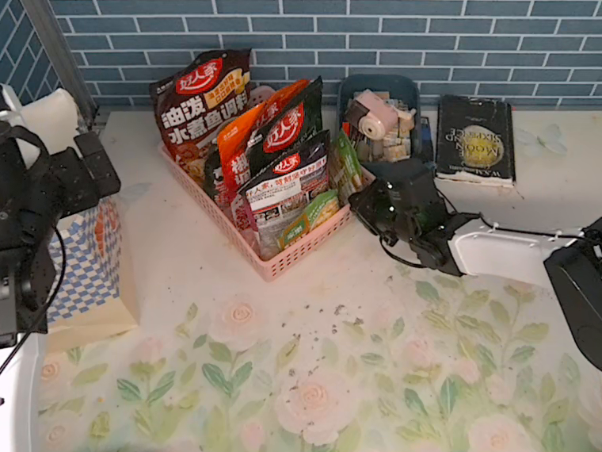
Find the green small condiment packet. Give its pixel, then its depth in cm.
(315, 209), 93.2 cm
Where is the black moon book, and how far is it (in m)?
(474, 135), 1.168 m
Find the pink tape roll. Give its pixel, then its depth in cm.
(380, 120), 111.3 cm
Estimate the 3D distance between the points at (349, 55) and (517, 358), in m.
0.64
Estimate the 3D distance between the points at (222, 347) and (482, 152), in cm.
60.4
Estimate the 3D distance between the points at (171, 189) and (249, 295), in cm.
27.6
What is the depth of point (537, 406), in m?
0.86
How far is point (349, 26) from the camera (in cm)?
112.1
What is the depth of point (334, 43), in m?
1.15
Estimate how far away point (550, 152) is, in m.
1.18
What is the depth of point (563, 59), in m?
1.19
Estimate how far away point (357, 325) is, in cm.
92.9
